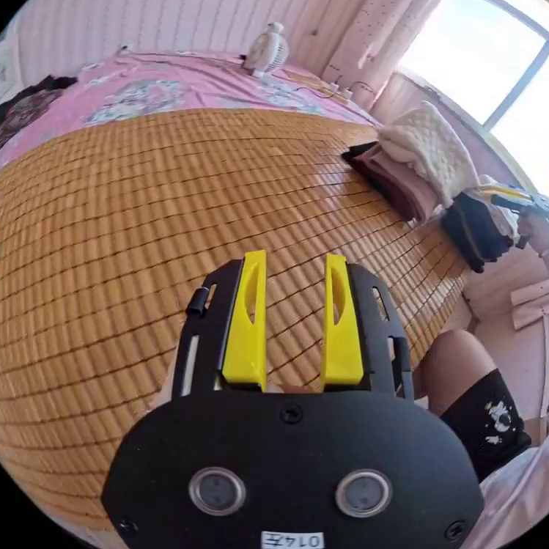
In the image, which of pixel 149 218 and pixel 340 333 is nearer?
pixel 340 333

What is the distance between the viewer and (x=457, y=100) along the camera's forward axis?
29.29 inches

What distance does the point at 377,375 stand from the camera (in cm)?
6.0

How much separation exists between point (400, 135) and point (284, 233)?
38.3cm

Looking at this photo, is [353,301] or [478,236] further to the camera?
[478,236]

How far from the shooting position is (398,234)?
0.424 metres

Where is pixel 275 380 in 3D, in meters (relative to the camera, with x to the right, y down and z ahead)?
(-0.001, 0.126, 0.232)

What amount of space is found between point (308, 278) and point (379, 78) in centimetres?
173.8

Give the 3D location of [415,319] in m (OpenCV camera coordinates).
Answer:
(0.265, 0.092, 0.332)

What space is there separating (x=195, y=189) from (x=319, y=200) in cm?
23.8

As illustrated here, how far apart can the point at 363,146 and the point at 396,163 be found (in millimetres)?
146

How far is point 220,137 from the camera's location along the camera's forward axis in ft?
1.299

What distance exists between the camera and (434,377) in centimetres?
31.6

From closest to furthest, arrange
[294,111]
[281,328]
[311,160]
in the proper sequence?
[281,328], [311,160], [294,111]

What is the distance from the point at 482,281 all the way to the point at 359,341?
1.779 metres

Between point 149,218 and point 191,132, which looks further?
point 191,132

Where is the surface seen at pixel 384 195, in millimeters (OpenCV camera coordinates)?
(290, -207, 471)

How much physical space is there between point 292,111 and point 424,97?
123.5cm

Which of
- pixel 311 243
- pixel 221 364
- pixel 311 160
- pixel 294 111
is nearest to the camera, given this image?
pixel 221 364

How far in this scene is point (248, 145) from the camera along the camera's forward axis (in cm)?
41.0

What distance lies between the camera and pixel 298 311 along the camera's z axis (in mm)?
279

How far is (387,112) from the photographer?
1108mm

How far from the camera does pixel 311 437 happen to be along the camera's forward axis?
44 mm
